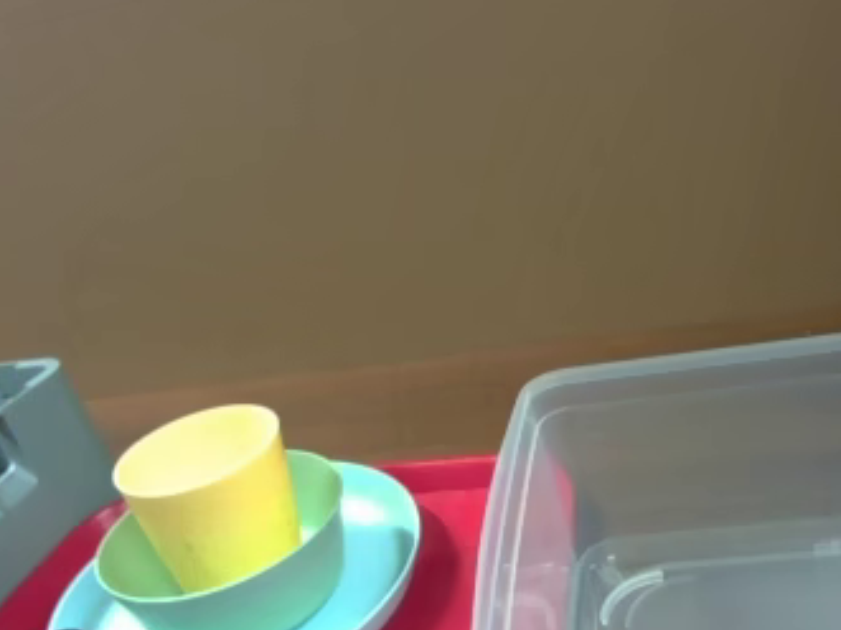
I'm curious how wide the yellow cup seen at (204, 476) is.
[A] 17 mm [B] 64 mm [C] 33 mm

[B]

